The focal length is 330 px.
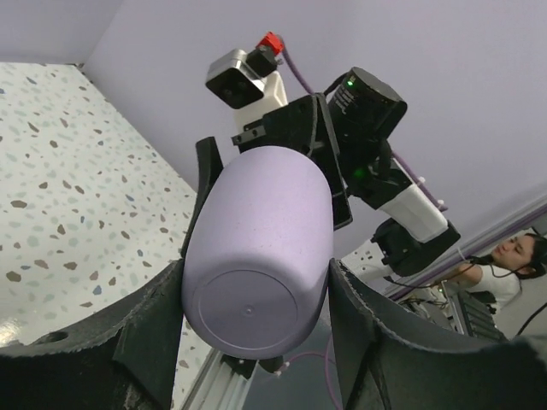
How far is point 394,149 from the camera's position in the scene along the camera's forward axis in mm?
791

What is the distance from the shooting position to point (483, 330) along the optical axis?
0.609 metres

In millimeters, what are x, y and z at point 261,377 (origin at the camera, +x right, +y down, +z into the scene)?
(-36, 342, 666)

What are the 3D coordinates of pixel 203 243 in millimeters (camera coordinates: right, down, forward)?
(-28, 14, 126)

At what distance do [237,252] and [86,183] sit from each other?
0.648 metres

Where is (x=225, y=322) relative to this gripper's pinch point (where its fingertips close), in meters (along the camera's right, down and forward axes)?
(-0.012, 0.019, -0.023)

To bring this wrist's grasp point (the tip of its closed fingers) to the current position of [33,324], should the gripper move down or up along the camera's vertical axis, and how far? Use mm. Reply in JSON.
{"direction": "down", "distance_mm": 131}

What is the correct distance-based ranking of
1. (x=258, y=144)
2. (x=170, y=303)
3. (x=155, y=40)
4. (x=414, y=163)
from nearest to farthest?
(x=170, y=303), (x=258, y=144), (x=414, y=163), (x=155, y=40)

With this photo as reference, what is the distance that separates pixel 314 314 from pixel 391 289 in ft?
2.585

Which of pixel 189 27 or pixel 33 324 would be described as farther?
pixel 189 27

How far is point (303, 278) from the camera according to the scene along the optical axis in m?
0.120

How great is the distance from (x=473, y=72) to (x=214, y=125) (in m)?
0.617

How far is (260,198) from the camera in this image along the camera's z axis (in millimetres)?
142

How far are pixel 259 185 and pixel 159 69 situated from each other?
0.859 m

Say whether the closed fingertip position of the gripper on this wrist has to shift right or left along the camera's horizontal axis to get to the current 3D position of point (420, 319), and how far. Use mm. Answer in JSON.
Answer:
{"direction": "right", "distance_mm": 43}

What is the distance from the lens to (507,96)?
27.50 inches

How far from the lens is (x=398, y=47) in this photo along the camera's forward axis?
71.9cm

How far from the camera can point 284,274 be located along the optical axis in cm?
11.8

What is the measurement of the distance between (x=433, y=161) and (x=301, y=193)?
72.9cm

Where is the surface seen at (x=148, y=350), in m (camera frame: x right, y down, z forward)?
(-0.039, 0.042, 0.098)

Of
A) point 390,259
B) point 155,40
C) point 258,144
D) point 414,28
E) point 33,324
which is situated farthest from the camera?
point 155,40

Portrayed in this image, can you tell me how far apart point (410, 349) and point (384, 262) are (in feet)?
1.831

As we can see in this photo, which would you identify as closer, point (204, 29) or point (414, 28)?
point (414, 28)

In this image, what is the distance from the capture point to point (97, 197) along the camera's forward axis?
64.7cm

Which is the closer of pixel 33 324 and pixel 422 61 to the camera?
pixel 33 324

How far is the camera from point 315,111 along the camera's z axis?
0.796ft

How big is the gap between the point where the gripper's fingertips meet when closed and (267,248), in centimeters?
3.1
